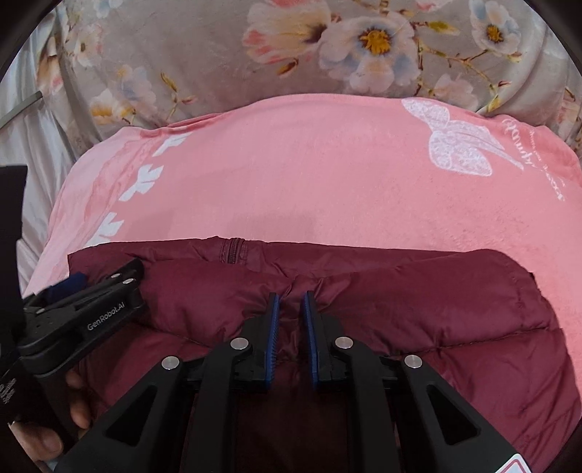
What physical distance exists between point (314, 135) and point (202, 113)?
0.348 m

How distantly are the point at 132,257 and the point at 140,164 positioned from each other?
41.0 centimetres

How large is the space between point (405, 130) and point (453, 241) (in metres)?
0.230

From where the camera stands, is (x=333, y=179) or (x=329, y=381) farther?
(x=333, y=179)

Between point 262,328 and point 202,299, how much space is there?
5.0cm

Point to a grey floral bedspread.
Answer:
[218,47]

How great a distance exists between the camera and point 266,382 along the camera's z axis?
0.061m

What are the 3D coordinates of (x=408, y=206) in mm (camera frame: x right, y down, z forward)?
(118, -39, 207)

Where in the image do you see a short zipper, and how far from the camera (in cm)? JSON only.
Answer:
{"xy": [233, 251], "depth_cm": 14.2}

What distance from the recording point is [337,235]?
203mm

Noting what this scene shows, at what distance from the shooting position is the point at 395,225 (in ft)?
0.638

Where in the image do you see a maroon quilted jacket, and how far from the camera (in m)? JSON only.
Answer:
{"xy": [364, 291], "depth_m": 0.111}

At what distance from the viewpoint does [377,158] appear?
0.872ft

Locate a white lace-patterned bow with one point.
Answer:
(458,146)

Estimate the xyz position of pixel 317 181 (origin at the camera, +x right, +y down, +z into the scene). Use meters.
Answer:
(0.029, -0.075, 0.260)

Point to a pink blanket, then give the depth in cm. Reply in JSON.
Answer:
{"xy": [309, 171], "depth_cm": 27.4}

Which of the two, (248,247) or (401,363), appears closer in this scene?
(401,363)

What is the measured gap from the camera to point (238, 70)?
1.195ft

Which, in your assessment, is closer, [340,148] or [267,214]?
[267,214]

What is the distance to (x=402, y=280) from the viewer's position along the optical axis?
0.359 feet

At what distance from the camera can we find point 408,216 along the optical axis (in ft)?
0.649

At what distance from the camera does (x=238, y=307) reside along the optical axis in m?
0.113
